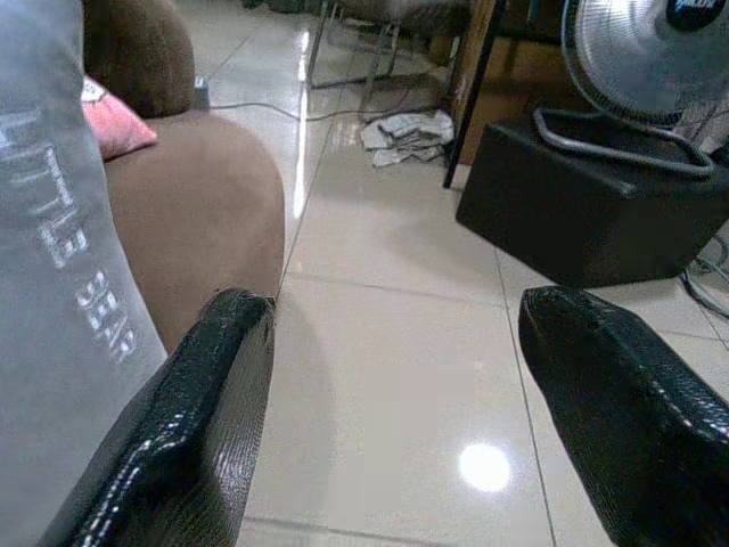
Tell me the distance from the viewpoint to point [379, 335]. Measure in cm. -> 99.1 cm
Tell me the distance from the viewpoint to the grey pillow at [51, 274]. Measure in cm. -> 22.8 cm
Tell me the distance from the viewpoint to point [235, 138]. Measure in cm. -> 81.6 cm
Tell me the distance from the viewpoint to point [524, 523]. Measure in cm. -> 75.2 cm
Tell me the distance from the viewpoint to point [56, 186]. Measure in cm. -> 23.1 cm
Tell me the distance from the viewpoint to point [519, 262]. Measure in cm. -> 122.9 cm
